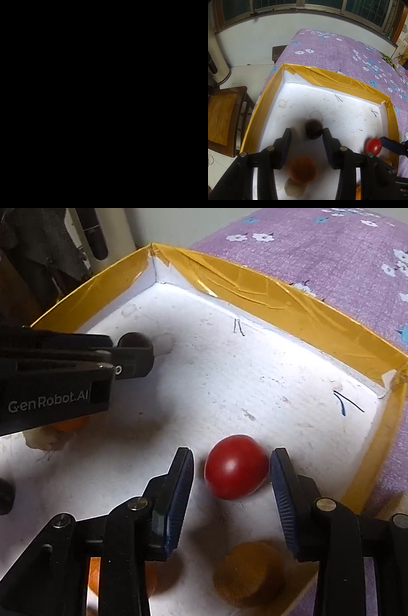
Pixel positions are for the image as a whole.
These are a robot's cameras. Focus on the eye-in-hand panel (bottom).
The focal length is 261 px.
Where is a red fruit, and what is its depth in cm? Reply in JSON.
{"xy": [236, 467], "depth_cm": 10.3}
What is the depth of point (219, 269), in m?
0.179
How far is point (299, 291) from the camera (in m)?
0.150
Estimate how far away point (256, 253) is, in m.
0.259
